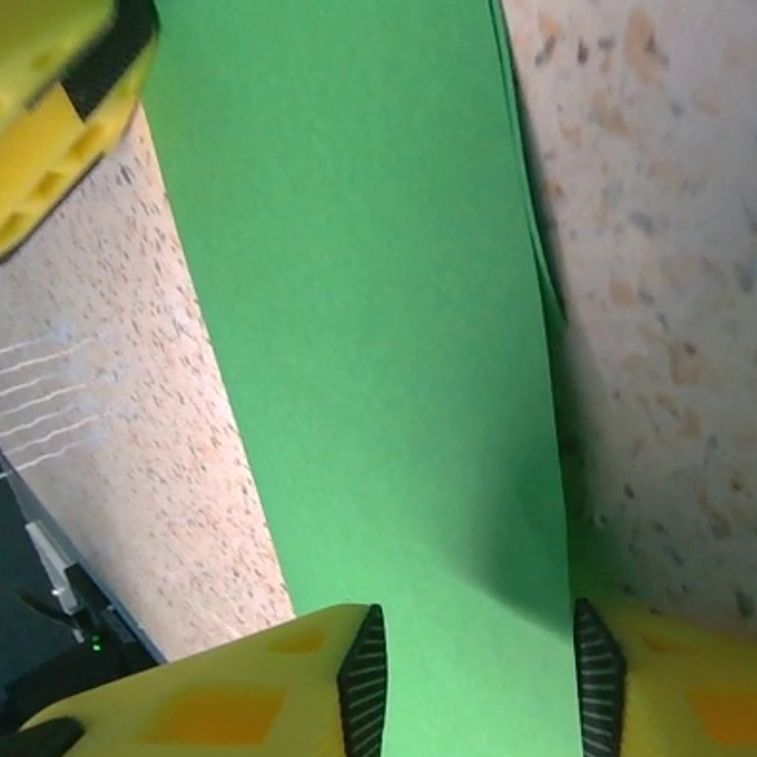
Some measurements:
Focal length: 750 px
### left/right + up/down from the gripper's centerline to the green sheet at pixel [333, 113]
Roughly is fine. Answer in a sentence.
The horizontal and vertical correction to target the green sheet is 2 centimeters to the left and 6 centimeters up.

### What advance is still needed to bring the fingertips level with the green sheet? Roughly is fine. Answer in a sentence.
Depth-wise, along the approach, the green sheet lies in front of the fingers by 4 centimeters.

